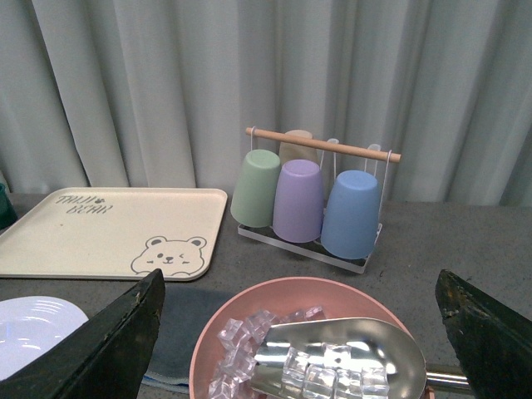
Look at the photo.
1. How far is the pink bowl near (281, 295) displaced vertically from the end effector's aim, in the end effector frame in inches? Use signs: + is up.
-7.8
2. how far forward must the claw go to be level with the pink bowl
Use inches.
7.4
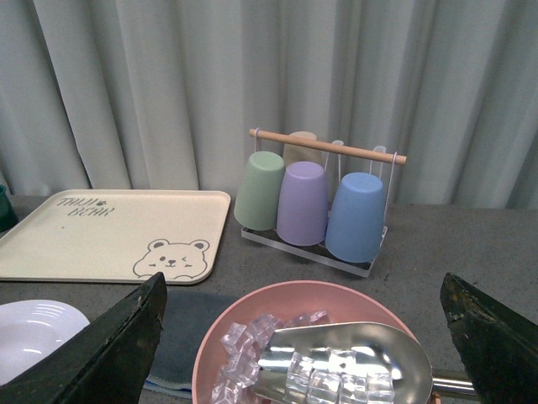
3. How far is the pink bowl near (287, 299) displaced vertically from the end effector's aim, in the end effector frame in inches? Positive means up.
-7.8
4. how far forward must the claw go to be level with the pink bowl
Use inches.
7.4
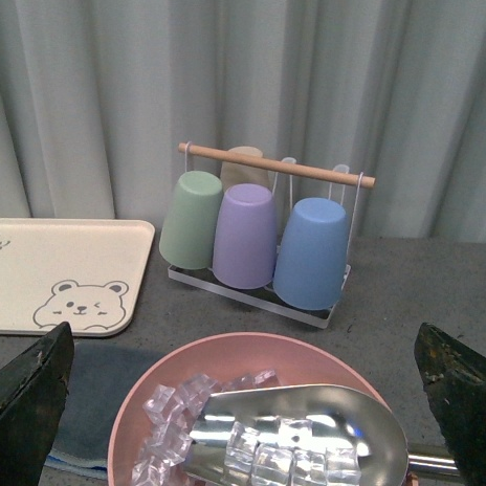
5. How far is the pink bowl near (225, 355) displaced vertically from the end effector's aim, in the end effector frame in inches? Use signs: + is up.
-7.8
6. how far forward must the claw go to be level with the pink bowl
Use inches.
7.4
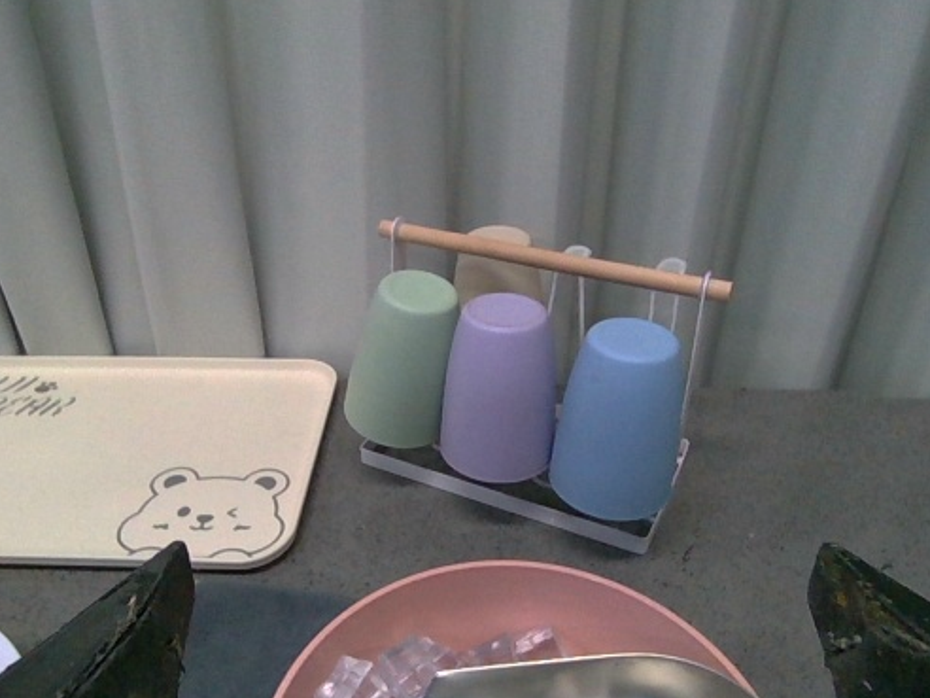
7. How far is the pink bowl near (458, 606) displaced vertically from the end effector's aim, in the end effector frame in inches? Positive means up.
-7.9
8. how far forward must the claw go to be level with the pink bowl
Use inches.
7.3
